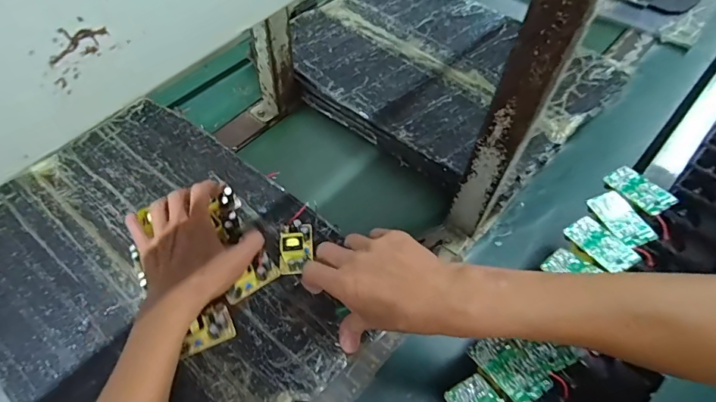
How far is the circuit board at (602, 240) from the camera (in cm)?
42.9
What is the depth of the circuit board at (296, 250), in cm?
48.4
